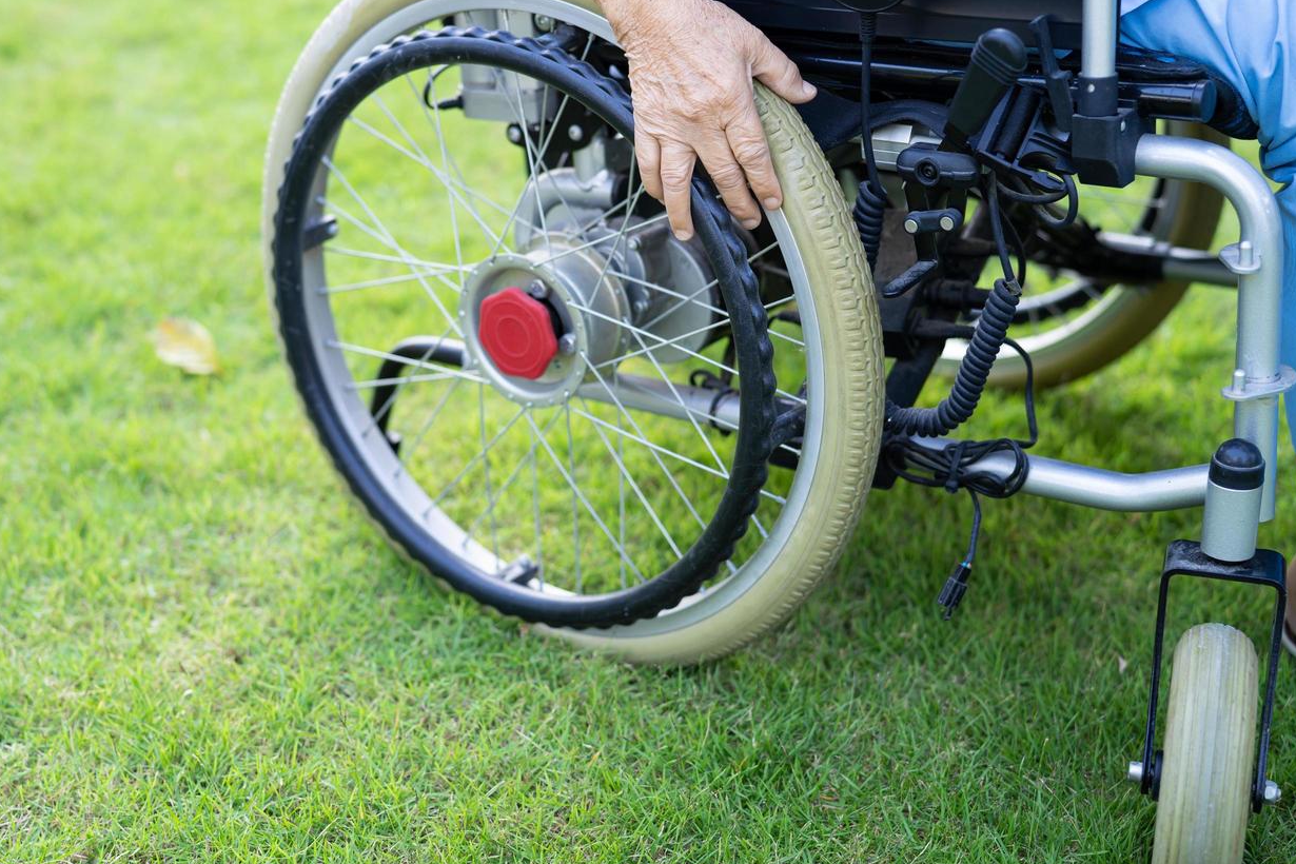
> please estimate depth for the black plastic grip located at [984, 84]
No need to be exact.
Roughly 56 in from the viewpoint.
